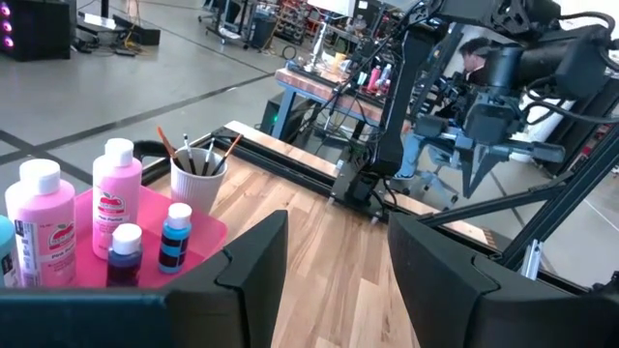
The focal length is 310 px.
To grab the thin brush seen at x=190, y=155, should the gripper move toward the right or left side of the image? Answer in JSON.
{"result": "left"}

Between the thin brush seen at x=190, y=155 and the image centre, which has the larger pixel x-coordinate, the centre or the object? Answer in JSON.
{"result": "the centre"}

